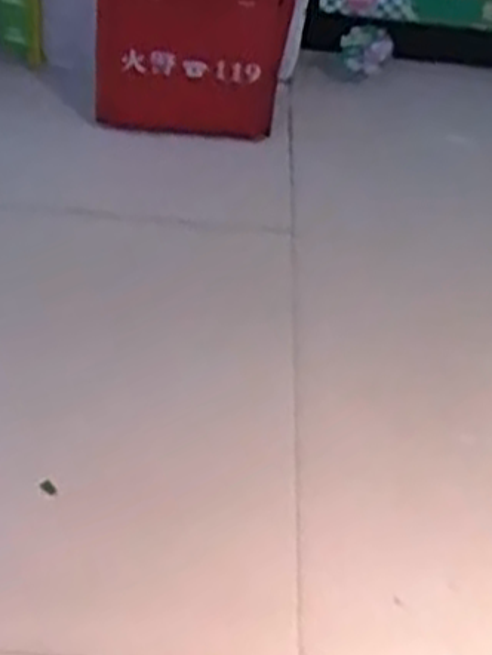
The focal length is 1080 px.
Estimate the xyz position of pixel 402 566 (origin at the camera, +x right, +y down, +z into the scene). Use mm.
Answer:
(222, 341, 1567)

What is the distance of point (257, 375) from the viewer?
7.437ft

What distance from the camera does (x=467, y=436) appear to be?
5.843 feet

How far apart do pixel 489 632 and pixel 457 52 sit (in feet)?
4.129

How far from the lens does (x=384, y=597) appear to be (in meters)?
1.523

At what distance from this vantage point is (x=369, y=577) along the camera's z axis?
60.99 inches

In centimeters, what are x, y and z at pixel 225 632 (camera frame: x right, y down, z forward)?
(-2.8, 41.9, 150.0)

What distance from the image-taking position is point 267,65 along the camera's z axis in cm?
197.3

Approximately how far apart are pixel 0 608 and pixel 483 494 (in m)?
0.738

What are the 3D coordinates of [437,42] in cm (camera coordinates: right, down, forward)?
(39.2, -58.5, 223.7)

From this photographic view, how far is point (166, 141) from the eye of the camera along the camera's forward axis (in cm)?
215.6

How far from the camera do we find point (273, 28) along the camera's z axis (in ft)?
6.221

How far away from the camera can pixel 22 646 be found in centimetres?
146.6

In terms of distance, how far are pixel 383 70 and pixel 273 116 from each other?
1.045ft

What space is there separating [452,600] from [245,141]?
993mm

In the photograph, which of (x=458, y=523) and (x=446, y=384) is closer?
(x=458, y=523)

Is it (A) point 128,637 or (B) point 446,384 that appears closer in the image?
(A) point 128,637

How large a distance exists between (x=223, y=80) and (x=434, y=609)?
1013 mm

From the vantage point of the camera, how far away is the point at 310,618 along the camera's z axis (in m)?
1.498

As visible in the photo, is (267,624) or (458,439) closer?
(267,624)

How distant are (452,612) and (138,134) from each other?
112.1 cm
